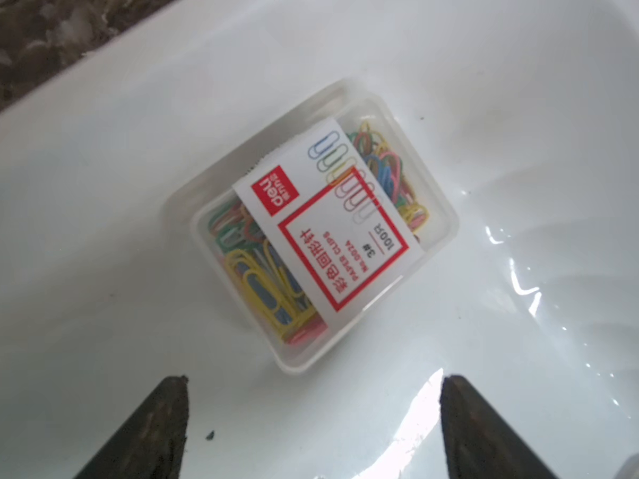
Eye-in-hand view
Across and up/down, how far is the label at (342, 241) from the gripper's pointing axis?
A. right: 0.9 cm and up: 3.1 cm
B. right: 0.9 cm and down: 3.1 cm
A

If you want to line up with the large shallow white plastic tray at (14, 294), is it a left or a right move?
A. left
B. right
A

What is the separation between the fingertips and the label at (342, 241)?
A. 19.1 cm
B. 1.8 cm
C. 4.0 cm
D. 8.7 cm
C

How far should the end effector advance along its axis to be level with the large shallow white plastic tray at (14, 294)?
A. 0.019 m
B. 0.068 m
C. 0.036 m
A

